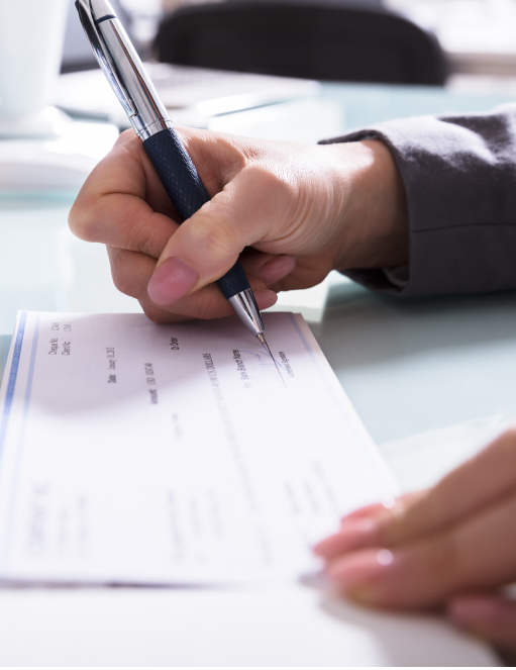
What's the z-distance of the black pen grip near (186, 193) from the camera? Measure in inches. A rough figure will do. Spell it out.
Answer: Eleven inches
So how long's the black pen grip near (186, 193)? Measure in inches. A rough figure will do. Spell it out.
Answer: Two inches
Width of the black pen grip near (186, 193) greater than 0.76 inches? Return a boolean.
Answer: False
